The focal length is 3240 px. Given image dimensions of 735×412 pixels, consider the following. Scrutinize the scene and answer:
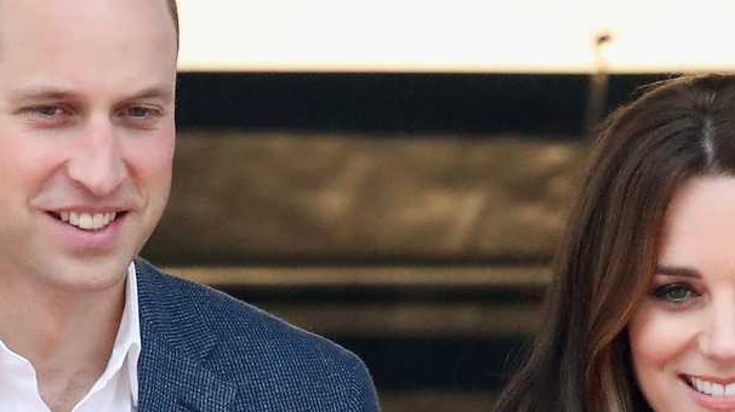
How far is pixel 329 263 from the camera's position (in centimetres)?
955

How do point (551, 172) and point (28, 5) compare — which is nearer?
point (28, 5)

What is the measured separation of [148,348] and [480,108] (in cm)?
413

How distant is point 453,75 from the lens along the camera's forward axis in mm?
8960

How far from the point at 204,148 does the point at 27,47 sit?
15.3 ft

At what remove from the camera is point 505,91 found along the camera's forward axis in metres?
9.02

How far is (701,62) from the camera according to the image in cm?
874

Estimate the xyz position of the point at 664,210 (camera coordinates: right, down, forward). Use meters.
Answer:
(0.47, 0.01, 5.11)

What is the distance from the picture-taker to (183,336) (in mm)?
5182

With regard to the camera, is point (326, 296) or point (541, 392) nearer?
point (541, 392)

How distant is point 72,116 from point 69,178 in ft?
0.28

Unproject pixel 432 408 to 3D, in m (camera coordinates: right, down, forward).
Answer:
(0.20, 0.62, 9.82)

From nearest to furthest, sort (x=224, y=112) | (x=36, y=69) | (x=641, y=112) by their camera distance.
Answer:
(x=36, y=69) < (x=641, y=112) < (x=224, y=112)

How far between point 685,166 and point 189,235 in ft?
14.3

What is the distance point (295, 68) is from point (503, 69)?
1.92ft

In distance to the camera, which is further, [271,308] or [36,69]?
[271,308]

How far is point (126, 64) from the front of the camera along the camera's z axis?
15.0 ft

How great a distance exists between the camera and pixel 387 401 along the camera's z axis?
32.4 feet

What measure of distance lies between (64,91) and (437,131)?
481 centimetres

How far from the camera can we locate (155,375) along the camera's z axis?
4991 mm

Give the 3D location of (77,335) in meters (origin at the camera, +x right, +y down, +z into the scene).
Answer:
(-0.43, 0.19, 4.84)

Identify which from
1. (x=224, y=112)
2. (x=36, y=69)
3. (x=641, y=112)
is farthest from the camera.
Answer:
(x=224, y=112)

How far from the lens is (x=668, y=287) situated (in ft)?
16.9
